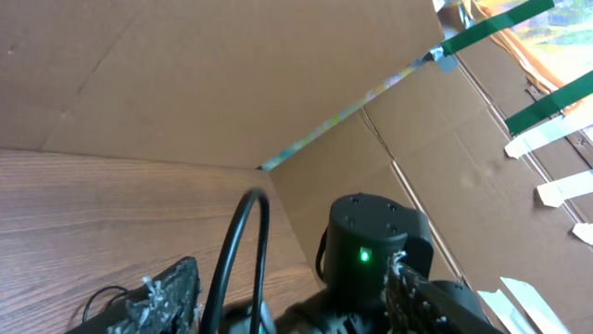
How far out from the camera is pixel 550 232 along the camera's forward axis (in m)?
0.745

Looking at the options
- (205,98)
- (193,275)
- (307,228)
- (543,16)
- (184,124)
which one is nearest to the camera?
(193,275)

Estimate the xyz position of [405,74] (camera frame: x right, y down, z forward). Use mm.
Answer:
(344, -295, 956)

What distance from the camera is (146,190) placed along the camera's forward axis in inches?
28.44

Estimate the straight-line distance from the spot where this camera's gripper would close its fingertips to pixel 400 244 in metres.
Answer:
0.113

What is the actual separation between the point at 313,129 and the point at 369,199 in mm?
843

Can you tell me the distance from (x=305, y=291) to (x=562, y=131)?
845mm

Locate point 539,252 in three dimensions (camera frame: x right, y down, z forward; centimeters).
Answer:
(61.2, 21.6, 75.3)

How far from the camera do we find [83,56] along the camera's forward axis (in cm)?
45.5

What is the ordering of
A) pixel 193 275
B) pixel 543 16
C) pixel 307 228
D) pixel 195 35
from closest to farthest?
pixel 193 275, pixel 195 35, pixel 543 16, pixel 307 228

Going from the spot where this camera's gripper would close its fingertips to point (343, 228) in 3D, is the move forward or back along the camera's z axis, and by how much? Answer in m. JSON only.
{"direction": "forward", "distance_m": 0.096}

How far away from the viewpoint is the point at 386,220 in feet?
0.660

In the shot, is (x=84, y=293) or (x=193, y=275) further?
(x=84, y=293)

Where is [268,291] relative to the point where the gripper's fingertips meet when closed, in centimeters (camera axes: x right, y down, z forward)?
(-8.2, 32.0, 75.9)

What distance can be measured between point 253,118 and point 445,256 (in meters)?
0.671

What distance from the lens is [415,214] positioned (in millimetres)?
210

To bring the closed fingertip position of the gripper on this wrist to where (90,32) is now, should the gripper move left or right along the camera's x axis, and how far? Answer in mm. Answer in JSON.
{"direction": "left", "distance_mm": 296}

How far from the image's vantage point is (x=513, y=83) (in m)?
0.806

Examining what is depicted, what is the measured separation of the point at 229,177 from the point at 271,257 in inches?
11.47

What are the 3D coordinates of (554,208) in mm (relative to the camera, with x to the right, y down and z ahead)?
(644, 102, 746)

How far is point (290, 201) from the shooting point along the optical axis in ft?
3.740

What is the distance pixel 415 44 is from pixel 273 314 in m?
0.843

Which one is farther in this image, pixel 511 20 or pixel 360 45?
pixel 511 20

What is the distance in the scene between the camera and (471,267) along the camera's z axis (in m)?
0.826

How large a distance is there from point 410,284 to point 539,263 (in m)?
0.915

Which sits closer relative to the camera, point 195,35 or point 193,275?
point 193,275

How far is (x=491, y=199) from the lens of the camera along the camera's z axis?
0.813m
